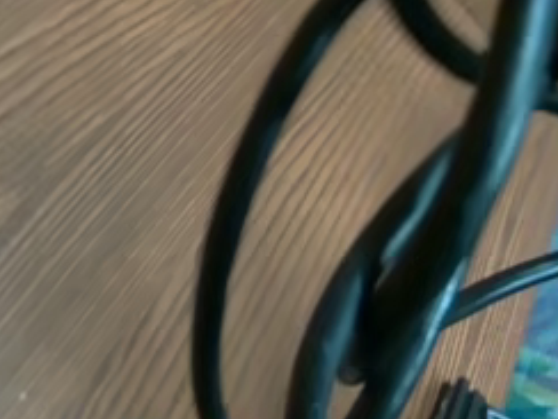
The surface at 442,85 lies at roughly 27.9 inches from the camera.
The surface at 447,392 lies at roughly 21.2 inches from the camera.
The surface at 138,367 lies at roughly 15.5 inches from the camera.
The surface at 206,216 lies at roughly 18.3 inches from the camera.
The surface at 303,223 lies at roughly 20.4 inches from the camera.
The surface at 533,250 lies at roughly 27.3 inches from the camera.
